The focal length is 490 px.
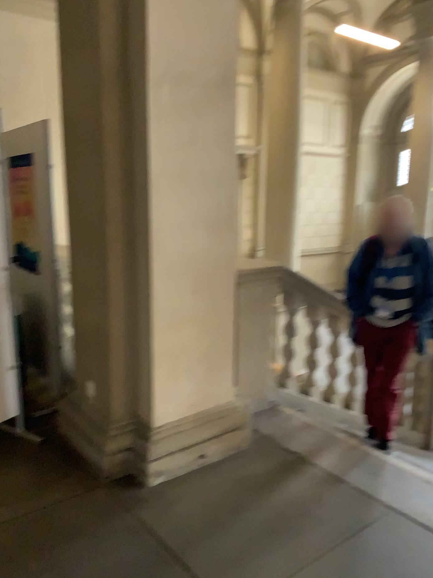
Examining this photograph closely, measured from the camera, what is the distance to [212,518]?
229 cm

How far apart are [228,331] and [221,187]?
0.81 metres

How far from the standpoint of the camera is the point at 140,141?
2.43 metres

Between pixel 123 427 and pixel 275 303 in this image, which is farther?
pixel 275 303

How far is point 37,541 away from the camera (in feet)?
7.02

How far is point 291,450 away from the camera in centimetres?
289

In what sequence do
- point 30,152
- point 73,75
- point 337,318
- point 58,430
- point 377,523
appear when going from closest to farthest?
point 377,523
point 73,75
point 58,430
point 30,152
point 337,318

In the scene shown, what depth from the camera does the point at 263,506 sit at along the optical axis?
7.77ft

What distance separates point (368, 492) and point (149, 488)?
3.63ft

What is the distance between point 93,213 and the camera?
2.55 m

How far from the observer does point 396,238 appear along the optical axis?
3.02 meters

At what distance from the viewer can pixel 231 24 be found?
8.37 feet

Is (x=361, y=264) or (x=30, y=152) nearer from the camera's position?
(x=361, y=264)

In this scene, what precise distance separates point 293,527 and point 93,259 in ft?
5.35

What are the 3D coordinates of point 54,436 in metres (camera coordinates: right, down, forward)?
(-0.99, 0.90, 3.01)

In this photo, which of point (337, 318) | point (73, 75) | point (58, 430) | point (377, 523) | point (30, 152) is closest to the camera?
point (377, 523)

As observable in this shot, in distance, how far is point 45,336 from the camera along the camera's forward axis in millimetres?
3757

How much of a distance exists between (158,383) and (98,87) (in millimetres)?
1509

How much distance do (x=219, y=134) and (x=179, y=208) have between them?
46cm

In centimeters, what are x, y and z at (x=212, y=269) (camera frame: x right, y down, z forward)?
(-2, -11, 269)

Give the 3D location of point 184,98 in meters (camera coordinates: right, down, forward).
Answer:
(-0.16, -0.94, 2.43)

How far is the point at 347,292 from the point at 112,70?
1.98 meters

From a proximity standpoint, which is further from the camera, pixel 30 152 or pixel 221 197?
pixel 30 152
